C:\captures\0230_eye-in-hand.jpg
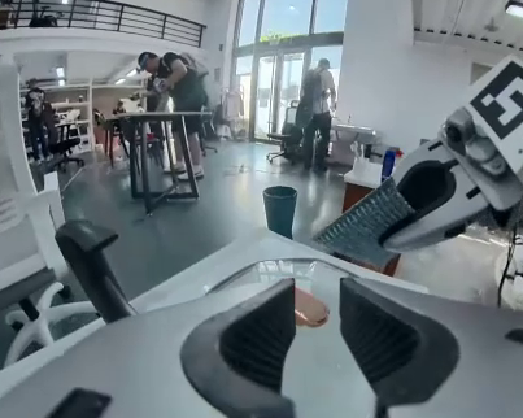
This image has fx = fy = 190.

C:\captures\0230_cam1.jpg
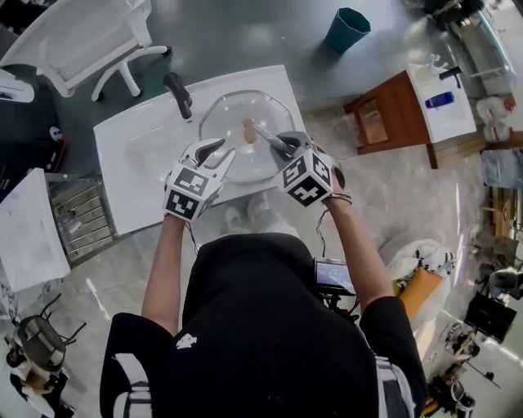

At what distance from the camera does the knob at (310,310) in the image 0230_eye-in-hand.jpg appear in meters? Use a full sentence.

The knob at (310,310) in the image 0230_eye-in-hand.jpg sits 0.22 meters from the camera.

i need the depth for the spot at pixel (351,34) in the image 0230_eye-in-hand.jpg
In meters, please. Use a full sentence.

The z-distance from the camera to the spot at pixel (351,34) in the image 0230_eye-in-hand.jpg is 2.36 meters.

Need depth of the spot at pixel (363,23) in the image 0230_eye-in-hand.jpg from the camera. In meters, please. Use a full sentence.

Relative to the camera, the spot at pixel (363,23) in the image 0230_eye-in-hand.jpg sits at a depth of 2.15 meters.

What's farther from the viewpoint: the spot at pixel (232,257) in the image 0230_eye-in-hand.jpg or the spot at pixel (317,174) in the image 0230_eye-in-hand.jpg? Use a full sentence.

Between the spot at pixel (232,257) in the image 0230_eye-in-hand.jpg and the spot at pixel (317,174) in the image 0230_eye-in-hand.jpg, the object deeper in the scene is the spot at pixel (317,174) in the image 0230_eye-in-hand.jpg.

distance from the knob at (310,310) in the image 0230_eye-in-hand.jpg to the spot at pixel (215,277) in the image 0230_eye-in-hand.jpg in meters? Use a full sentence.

The estimated distance from the spot at pixel (215,277) in the image 0230_eye-in-hand.jpg to the knob at (310,310) in the image 0230_eye-in-hand.jpg is 0.21 meters.

